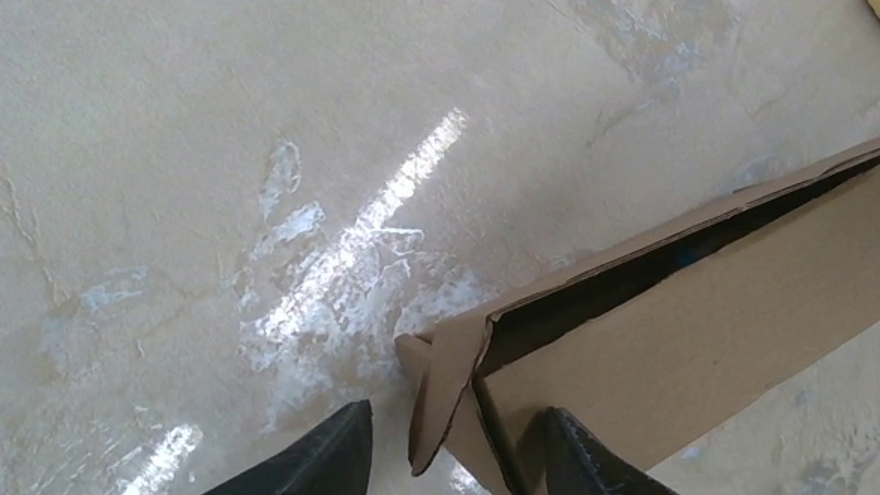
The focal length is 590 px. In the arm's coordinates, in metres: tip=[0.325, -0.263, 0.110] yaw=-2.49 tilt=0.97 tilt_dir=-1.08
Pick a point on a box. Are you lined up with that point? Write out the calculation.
Box: pixel (661, 335)
Going straight down, the gripper lands at: (449, 415)
Gap right in the picture ≈ 0.058 m
Gap up in the picture ≈ 0.022 m
Picture right, in the arm's axes = (cos(yaw), sin(yaw)) = (cos(-2.49), sin(-2.49)) = (-0.795, -0.606)
Picture up, in the arm's axes = (-sin(yaw), cos(yaw)) = (0.606, -0.795)
Move = gap right × picture right + gap up × picture up = 0.058 × (-0.795, -0.606) + 0.022 × (0.606, -0.795) = (-0.033, -0.053) m
Target = tip + move = (0.325, -0.263) + (-0.033, -0.053) = (0.292, -0.316) m
Length of the move = √((-0.033)² + (-0.053)²) = 0.062 m
Lined up (within 0.02 m)? 0.062 ≥ 0.02, so no
